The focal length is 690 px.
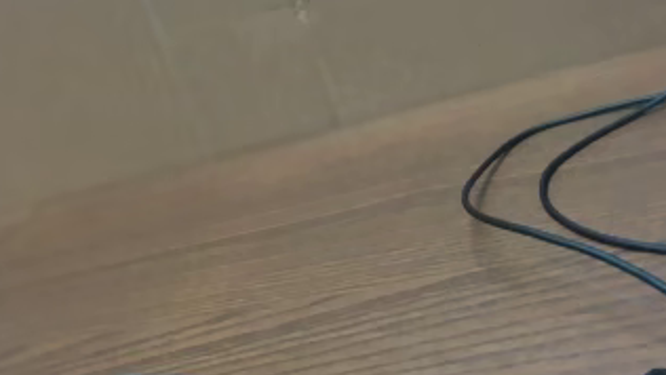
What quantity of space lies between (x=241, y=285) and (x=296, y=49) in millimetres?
248

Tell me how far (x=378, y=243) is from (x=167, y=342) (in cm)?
15.5

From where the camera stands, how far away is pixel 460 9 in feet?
1.912

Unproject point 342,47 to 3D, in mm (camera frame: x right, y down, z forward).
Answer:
(8, -128, 619)

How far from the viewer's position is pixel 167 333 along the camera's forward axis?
18.12 inches

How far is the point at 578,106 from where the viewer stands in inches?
20.85

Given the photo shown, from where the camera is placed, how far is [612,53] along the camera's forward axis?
22.74 inches

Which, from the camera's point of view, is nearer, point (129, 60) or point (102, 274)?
point (102, 274)

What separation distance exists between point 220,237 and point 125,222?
14.1cm

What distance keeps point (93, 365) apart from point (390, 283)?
20.9cm

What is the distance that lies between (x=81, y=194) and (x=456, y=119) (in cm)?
42.4

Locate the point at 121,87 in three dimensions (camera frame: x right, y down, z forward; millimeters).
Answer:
(-216, -102, 683)

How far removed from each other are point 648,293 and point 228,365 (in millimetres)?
233

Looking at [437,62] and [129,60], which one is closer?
[437,62]

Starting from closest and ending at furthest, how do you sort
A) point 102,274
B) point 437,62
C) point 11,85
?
1. point 102,274
2. point 437,62
3. point 11,85

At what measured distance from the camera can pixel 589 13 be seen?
56.4cm

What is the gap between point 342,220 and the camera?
0.508 m

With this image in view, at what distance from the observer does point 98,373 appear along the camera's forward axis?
45.0 centimetres

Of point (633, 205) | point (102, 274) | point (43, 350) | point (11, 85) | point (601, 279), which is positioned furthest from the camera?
point (11, 85)

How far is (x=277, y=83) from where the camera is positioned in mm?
649

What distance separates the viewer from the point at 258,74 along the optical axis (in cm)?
64.8

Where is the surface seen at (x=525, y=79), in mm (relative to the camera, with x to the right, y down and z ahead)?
(168, -96, 602)

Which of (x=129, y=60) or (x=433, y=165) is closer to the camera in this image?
(x=433, y=165)
